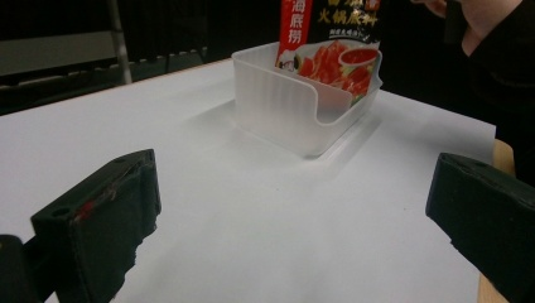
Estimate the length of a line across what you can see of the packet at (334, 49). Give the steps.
Actual span ≈ 13.4 cm
Edges: (280, 44), (376, 53)
Span in the image = √((376 − 280)² + (53 − 44)²) = 96 px
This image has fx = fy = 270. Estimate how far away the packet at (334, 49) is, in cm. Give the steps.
Depth = focal length × actual span ÷ span in the image = 270 × 13.4 ÷ 96 = 37.7 cm
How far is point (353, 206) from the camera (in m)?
0.273
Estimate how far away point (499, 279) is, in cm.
6.9
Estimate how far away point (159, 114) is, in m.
0.381
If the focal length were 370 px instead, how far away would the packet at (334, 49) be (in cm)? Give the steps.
Depth = focal length × actual span ÷ span in the image = 370 × 13.4 ÷ 96 = 51.6 cm
